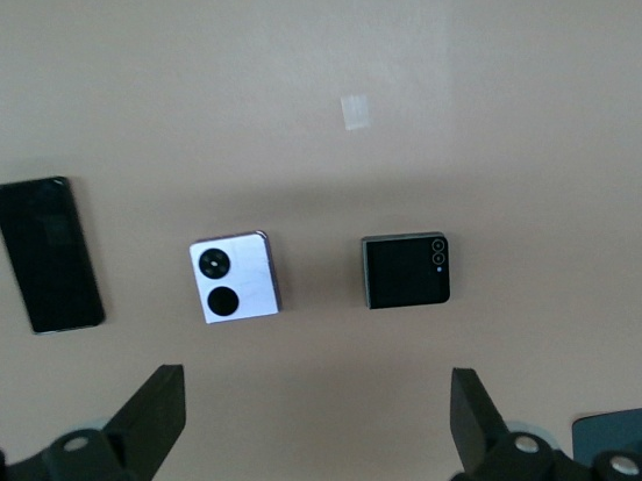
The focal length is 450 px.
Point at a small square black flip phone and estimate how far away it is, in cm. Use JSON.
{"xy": [406, 271], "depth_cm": 44.2}
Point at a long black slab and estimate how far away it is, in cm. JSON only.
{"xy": [44, 255], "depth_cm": 44.2}
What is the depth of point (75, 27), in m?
0.411
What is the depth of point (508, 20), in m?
0.411
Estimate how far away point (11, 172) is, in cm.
43.8
